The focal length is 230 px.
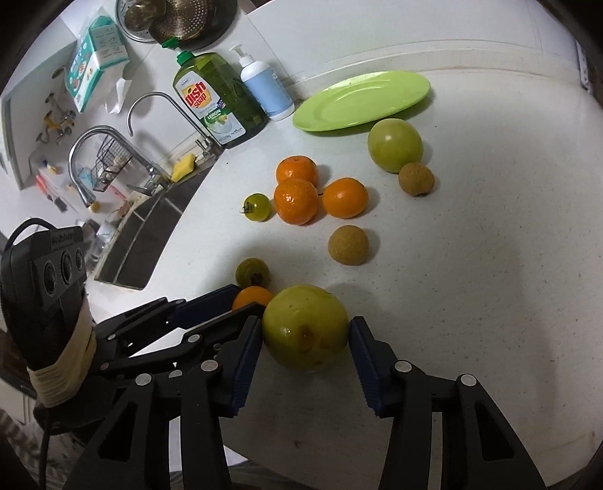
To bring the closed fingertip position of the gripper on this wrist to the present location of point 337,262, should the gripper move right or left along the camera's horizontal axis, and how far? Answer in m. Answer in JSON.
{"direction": "right", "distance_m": 0.023}

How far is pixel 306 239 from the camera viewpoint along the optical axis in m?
0.197

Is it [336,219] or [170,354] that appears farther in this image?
[336,219]

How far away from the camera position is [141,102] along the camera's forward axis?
0.450 meters

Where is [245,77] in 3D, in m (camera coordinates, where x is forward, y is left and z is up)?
(0.325, 0.110, 0.336)

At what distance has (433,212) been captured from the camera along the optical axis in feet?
0.500

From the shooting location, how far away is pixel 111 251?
29.08 inches

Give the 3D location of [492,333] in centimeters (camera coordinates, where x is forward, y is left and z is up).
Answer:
(9.5, -10.5, -4.1)

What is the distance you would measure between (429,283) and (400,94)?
288 millimetres

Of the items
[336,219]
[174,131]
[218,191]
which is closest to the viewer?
[336,219]

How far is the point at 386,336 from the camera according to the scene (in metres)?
0.126

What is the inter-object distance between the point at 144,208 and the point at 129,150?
260mm

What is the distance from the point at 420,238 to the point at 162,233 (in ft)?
1.588

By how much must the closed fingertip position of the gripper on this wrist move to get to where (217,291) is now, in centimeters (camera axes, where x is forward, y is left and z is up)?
(3.1, 6.5, 1.3)

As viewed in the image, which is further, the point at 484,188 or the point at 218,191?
the point at 218,191

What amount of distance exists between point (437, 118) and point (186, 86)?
1.406 feet

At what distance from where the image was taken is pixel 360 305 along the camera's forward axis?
14.5 cm

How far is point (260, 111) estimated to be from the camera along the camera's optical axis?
1.345ft

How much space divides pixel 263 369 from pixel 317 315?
0.254 ft

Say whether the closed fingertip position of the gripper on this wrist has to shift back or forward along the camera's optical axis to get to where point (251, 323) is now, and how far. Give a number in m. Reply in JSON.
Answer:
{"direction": "back", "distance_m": 0.019}

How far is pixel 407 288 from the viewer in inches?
5.32

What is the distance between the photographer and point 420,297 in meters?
0.128

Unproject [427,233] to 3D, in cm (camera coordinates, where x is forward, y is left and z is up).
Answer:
(14.7, -8.6, 1.8)

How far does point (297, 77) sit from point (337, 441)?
0.572 m

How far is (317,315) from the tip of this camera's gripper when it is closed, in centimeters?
2.6

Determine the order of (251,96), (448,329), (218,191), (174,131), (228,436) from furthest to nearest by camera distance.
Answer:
(174,131), (251,96), (218,191), (228,436), (448,329)

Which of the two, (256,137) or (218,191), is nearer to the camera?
(218,191)
